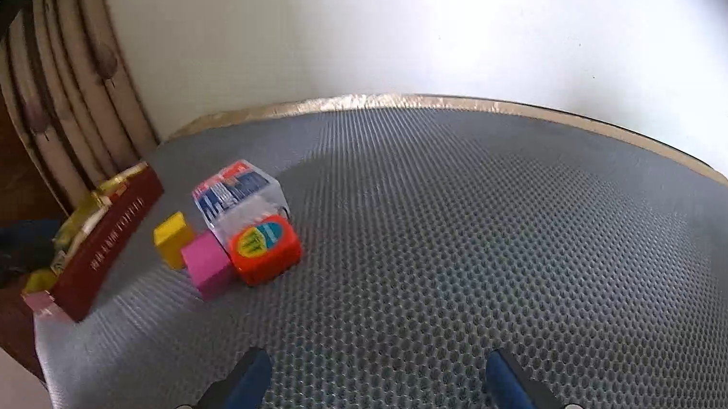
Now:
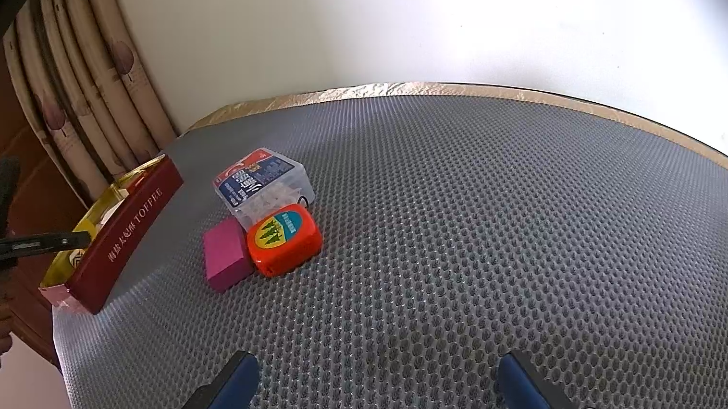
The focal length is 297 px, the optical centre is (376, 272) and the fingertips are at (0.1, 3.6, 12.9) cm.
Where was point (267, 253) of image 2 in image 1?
[250, 261]
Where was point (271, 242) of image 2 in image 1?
[253, 251]
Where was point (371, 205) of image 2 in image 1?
[348, 216]
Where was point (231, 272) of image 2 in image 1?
[215, 280]
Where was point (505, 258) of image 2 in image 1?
[478, 264]
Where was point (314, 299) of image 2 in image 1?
[295, 306]
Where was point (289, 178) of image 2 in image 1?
[266, 193]
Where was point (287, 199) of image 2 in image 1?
[264, 213]
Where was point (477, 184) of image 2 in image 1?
[451, 195]
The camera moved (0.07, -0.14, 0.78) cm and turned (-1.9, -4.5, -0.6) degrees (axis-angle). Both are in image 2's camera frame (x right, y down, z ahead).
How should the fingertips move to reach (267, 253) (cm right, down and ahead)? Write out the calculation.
Same point in image 1: (250, 261)
Lens distortion: too large to triangulate
Estimated depth ≈ 16.8 cm
Right of the camera ≈ -6.5 cm
Down from the camera ≈ -1.2 cm
From the fingertips = (right, down, depth) − fingertips = (-6.5, -1.2, 16.8) − (0.1, 3.6, 12.9) = (-6.6, -4.8, 3.9) cm
Between the fingers? no
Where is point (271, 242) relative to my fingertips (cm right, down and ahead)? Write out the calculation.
Same point in image 1: (253, 251)
Lens distortion: small
With the camera's turn undone = (253, 251) rotated by (1.9, 4.5, 0.6) degrees = (279, 241)
Parallax in x = 279 − 271 = 8 px, too small to triangulate
Estimated depth ≈ 17.2 cm
Right of the camera ≈ -6.4 cm
Down from the camera ≈ -1.8 cm
From the fingertips = (right, down, depth) − fingertips = (-6.4, -1.8, 17.2) − (0.1, 3.6, 12.9) = (-6.5, -5.4, 4.3) cm
Between the fingers? no
